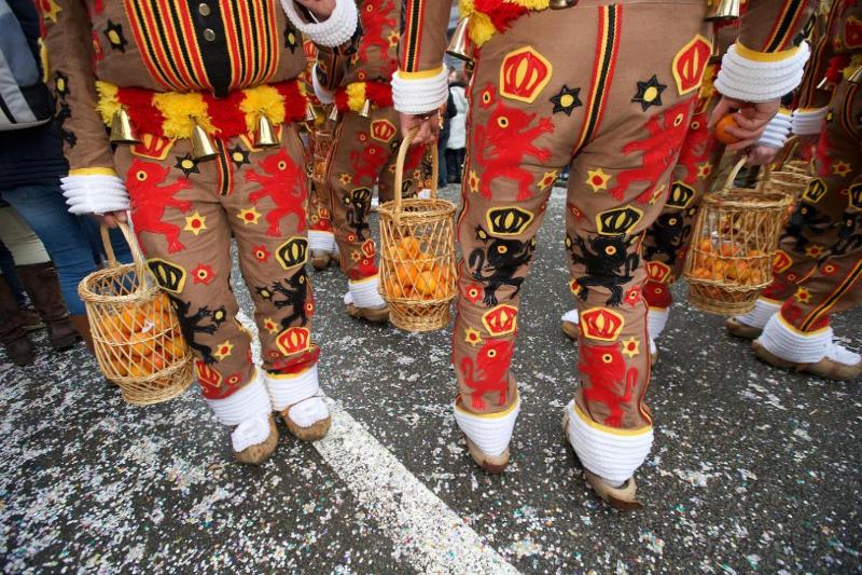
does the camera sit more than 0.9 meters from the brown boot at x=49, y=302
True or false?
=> True
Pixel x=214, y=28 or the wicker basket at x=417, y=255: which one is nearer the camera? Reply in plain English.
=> That would be pixel x=214, y=28.
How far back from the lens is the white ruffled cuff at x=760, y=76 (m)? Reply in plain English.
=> It's roughly 0.964 meters from the lens.
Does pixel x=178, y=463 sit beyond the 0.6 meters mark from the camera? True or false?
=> True
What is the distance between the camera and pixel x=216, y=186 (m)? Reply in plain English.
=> Somewhere near 1.104 meters.
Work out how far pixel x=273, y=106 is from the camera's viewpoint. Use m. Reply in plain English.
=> Roughly 1.089 meters.
